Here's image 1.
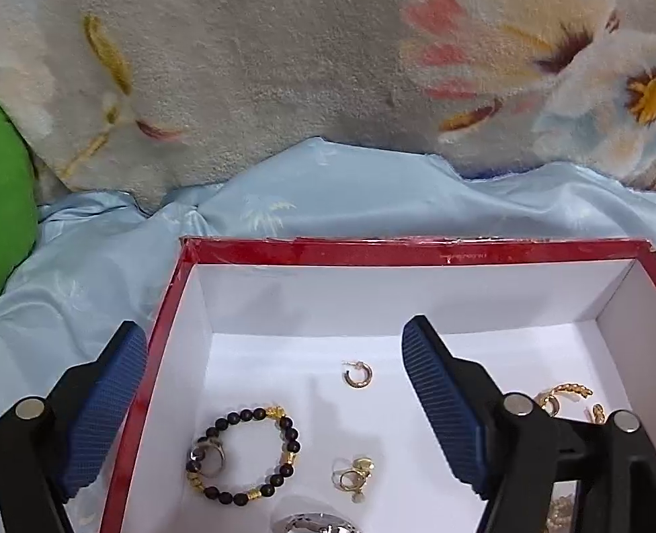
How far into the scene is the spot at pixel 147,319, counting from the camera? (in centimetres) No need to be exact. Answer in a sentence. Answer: I'd estimate 27 cm.
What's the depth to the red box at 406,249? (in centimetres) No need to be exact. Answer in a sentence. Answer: The depth is 23 cm.
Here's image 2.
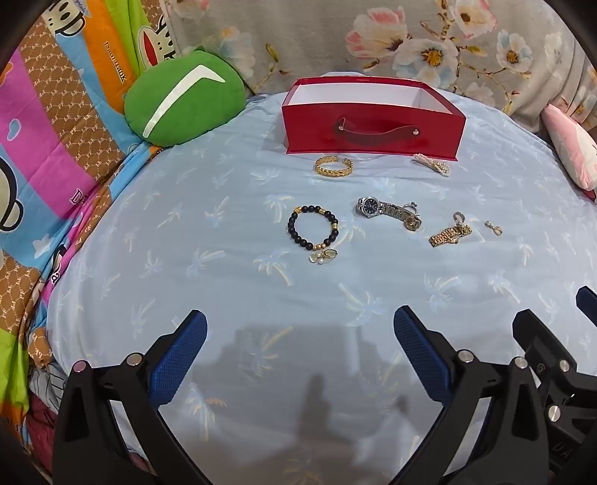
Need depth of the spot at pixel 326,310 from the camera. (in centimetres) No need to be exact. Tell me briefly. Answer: 20 cm from the camera.
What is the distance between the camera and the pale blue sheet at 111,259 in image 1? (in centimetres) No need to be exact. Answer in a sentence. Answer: The depth is 28 cm.
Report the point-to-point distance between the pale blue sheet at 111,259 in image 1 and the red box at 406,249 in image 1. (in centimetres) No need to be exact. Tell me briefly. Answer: Somewhere around 21 cm.
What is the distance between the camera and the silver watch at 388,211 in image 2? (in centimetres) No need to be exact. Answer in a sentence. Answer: I'd estimate 27 cm.
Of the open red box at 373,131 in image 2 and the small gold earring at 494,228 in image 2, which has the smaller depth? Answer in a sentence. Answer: It looks like the small gold earring is nearer.
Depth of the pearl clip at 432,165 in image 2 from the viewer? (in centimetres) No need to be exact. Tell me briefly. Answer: About 32 cm from the camera.
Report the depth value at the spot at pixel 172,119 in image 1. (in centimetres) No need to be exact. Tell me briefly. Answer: Roughly 30 cm from the viewpoint.
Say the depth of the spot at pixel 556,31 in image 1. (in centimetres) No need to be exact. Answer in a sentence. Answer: The camera is 24 cm from the spot at pixel 556,31 in image 1.
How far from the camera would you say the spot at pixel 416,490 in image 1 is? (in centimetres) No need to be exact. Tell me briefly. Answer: Roughly 21 cm.
